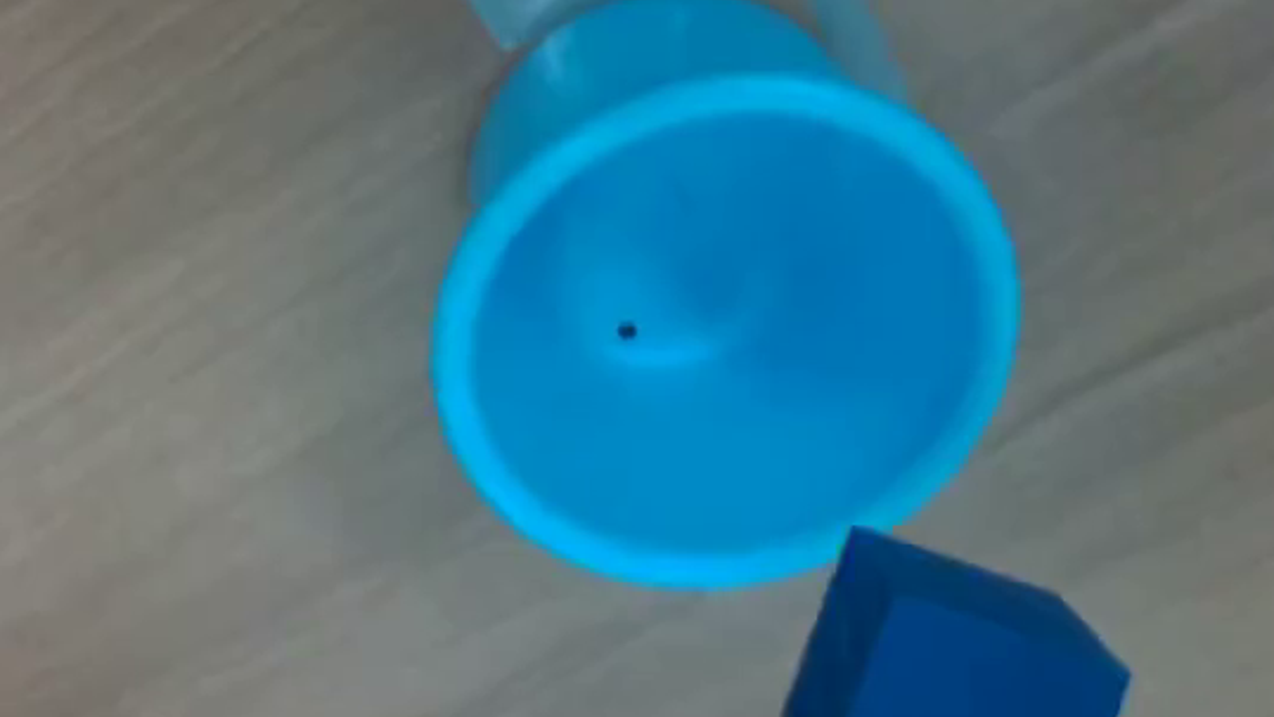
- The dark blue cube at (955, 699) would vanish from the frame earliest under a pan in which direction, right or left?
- left
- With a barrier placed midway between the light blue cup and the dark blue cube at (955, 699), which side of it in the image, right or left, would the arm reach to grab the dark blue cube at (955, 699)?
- right
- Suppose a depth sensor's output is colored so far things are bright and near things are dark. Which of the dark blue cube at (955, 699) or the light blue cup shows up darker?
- the dark blue cube
